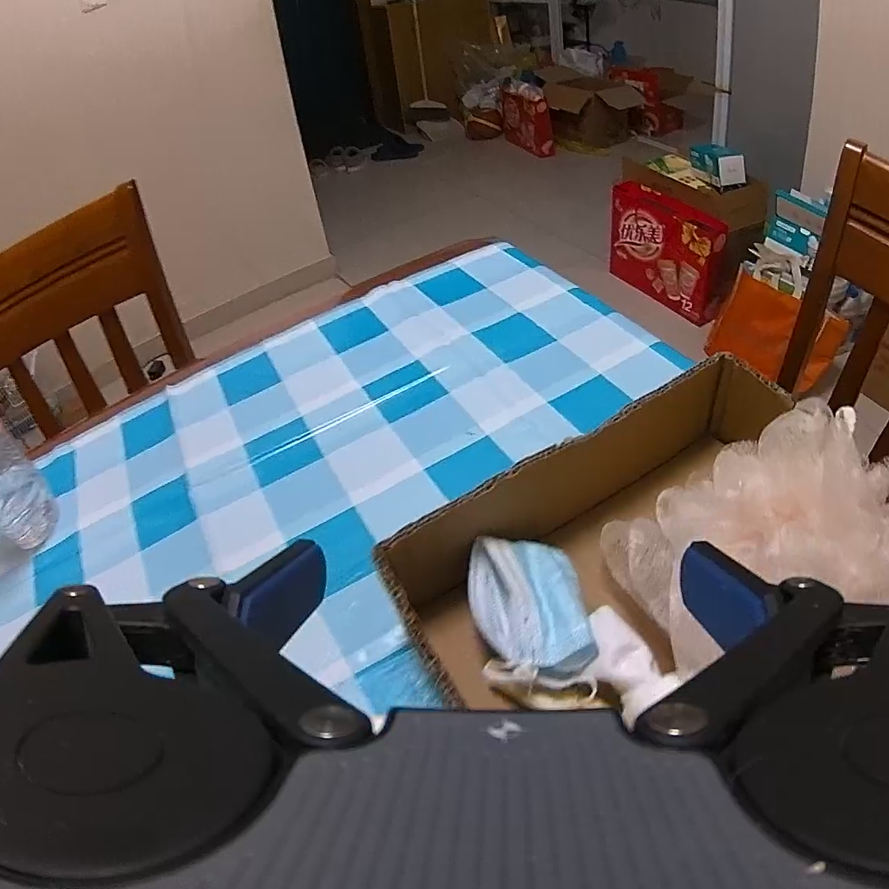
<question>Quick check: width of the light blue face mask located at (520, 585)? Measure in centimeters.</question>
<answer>Close to 5 centimeters.</answer>
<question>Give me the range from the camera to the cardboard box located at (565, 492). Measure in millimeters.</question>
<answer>Approximately 339 millimeters.</answer>
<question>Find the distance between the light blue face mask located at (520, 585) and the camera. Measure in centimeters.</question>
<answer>Close to 29 centimeters.</answer>
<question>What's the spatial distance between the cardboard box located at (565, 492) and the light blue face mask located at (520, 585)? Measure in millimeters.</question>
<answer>Roughly 70 millimeters.</answer>
